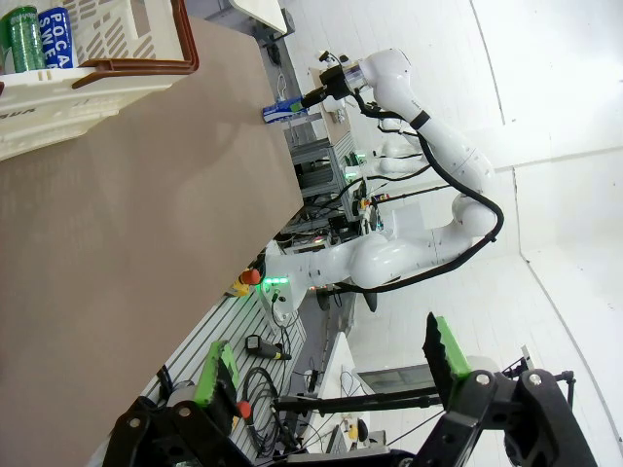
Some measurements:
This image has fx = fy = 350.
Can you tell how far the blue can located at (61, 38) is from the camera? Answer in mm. 293 millimeters
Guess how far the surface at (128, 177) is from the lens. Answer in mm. 465 millimeters
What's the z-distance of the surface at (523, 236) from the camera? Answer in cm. 396.6 centimeters
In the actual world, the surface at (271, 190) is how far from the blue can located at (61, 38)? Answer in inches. 27.7 inches
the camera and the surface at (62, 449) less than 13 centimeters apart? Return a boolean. False
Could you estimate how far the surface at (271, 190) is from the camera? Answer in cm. 96.3 centimeters
